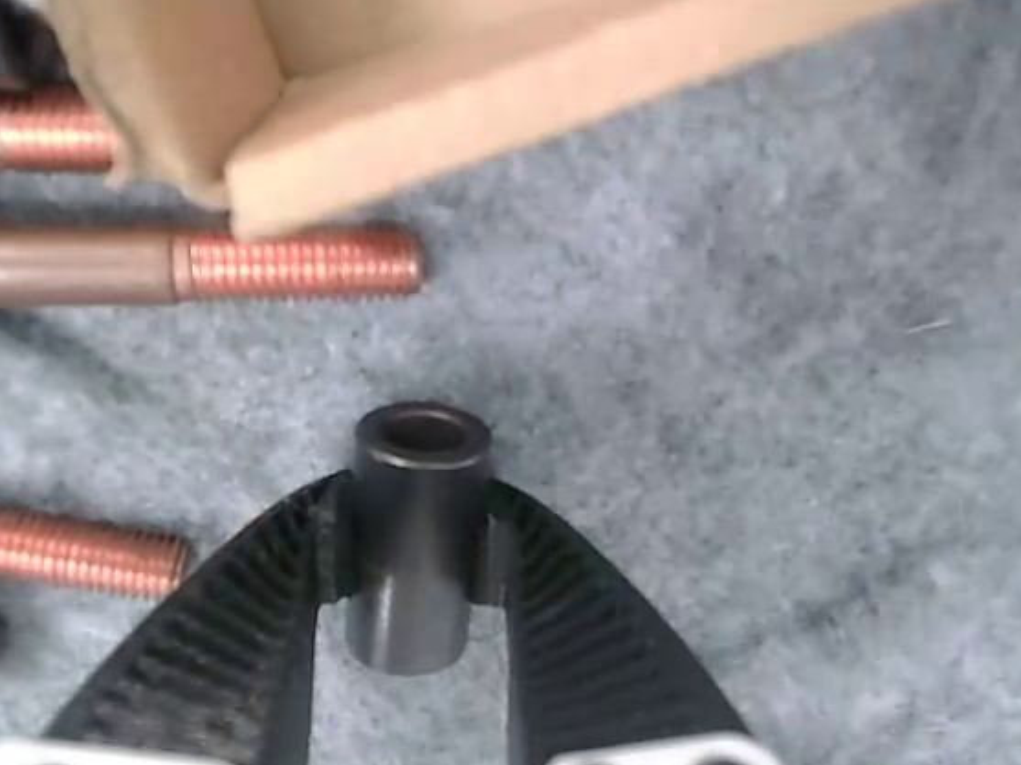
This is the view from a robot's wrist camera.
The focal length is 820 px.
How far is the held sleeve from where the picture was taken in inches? 4.3 in
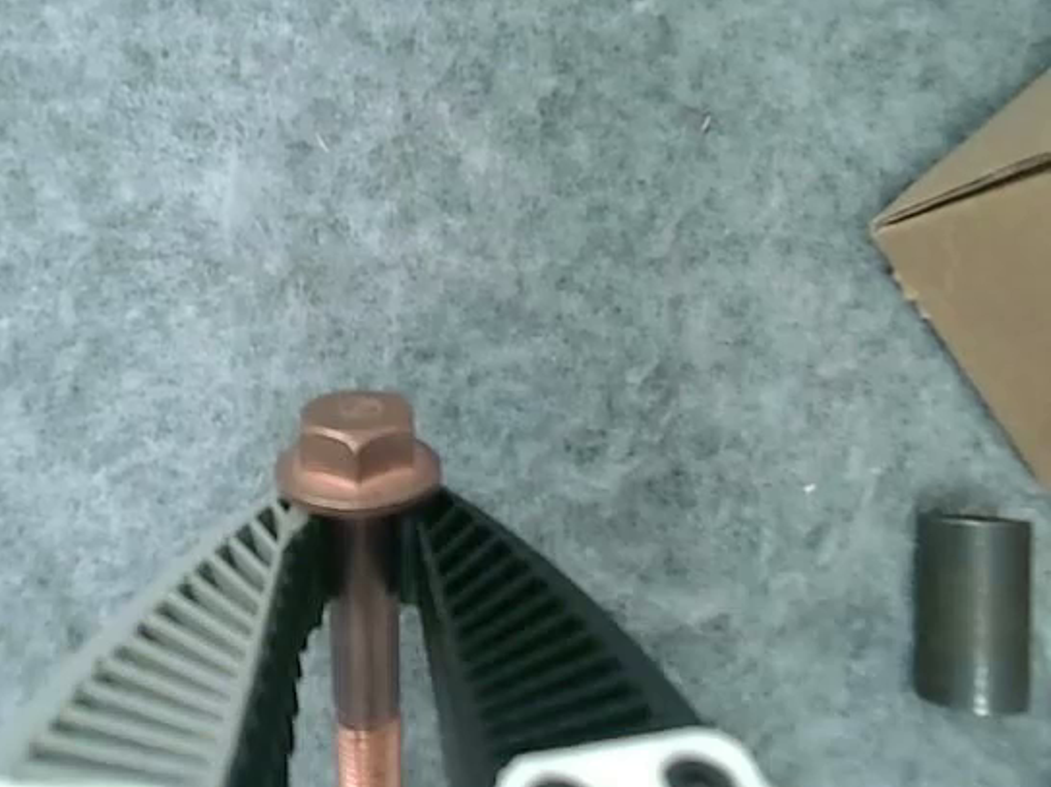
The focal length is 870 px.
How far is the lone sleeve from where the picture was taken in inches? 6.3 in
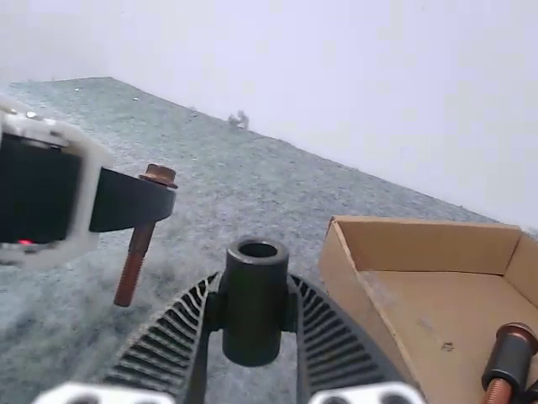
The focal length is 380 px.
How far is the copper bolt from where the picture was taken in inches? 6.9 in
